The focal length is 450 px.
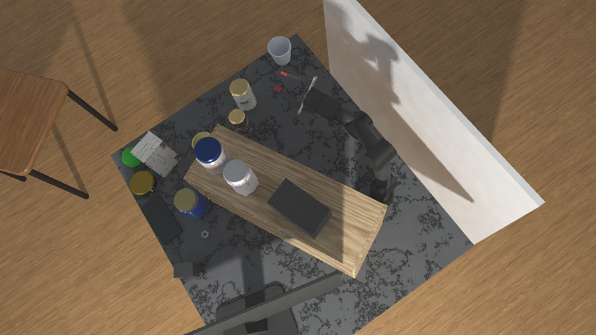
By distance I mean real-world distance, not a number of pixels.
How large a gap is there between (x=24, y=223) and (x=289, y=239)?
5.274 ft

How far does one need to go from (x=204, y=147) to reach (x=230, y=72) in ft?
4.442

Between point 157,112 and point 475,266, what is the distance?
68.32 inches

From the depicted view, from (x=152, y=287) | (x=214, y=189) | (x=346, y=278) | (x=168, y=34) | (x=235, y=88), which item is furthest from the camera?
(x=168, y=34)

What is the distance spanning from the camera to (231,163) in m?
1.083

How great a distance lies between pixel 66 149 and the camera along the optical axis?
2.359 metres

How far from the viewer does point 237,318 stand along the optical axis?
2.901 feet

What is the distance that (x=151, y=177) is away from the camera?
1479 millimetres

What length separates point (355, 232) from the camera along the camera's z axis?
1.117 metres

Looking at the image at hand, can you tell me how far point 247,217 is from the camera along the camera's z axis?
1425mm

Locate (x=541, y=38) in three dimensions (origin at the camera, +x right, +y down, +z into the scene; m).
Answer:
(1.223, -0.649, 2.236)

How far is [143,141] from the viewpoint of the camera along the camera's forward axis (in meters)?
1.382

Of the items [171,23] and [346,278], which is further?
[171,23]

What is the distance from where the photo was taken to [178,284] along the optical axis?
6.770ft

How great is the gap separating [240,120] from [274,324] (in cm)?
62.3

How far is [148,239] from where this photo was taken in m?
2.149

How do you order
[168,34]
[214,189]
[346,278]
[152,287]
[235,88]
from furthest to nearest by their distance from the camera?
[168,34] → [152,287] → [235,88] → [346,278] → [214,189]

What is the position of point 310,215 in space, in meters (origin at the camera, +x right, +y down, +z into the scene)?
(0.030, 0.116, 1.073)

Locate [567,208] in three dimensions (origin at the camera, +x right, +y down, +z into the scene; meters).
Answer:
(1.186, 0.180, 1.965)

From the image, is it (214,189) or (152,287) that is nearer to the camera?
(214,189)

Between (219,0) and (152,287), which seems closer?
(152,287)

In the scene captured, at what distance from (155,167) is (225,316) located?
514mm

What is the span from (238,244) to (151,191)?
1.143 feet
